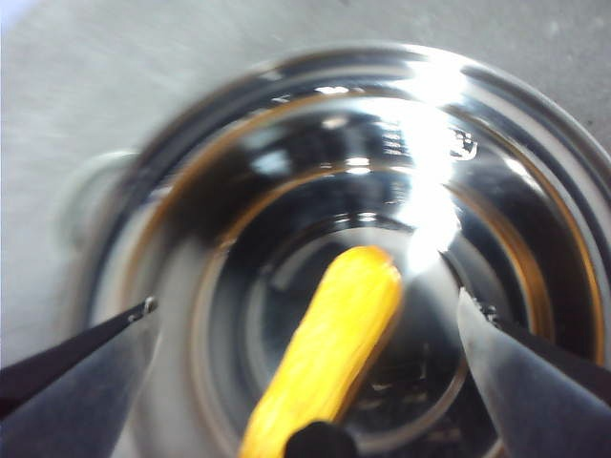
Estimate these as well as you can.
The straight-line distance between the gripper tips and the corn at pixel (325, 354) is 3.0 in.
